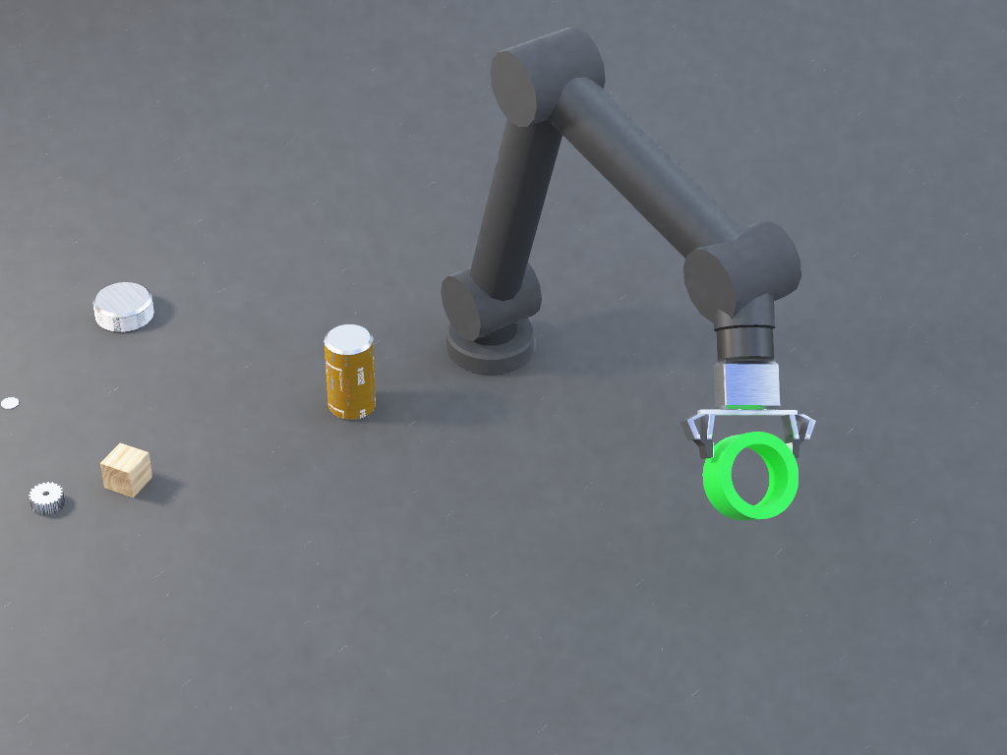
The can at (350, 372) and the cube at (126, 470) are 1 ft apart.
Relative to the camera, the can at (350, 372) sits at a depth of 9 ft.
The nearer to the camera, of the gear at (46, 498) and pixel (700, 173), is the gear at (46, 498).
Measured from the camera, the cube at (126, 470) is 8 ft away.
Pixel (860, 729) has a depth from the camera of 7 ft.
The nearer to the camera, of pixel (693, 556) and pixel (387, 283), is pixel (693, 556).
